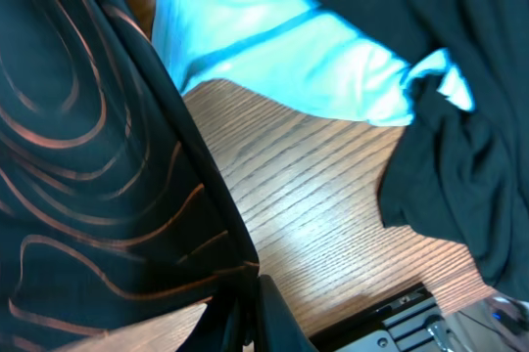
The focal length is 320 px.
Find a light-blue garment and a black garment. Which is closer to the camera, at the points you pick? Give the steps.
Light-blue garment: pixel (276, 45), depth: about 21.1 cm
Black garment: pixel (472, 186), depth: about 23.9 cm
Depths: 21.1 < 23.9
Closer to the camera: light-blue garment
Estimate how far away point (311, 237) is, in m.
0.271
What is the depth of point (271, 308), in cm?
6.9
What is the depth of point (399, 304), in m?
0.293
